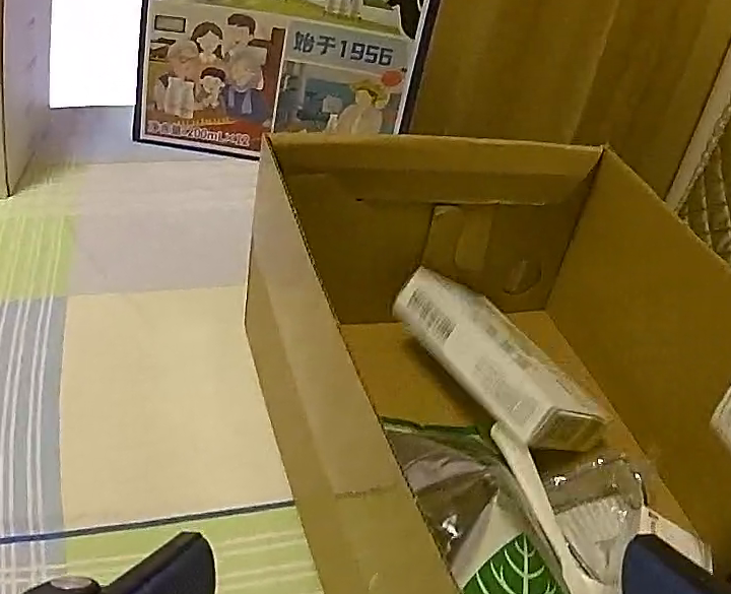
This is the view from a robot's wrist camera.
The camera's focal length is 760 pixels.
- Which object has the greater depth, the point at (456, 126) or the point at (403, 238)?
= point at (456, 126)
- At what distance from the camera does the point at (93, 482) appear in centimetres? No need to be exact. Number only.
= 34
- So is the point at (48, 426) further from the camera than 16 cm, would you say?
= Yep
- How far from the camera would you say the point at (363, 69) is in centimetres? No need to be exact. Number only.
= 56
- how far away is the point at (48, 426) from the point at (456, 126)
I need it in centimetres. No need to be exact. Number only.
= 57
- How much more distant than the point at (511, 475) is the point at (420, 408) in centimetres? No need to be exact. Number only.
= 7
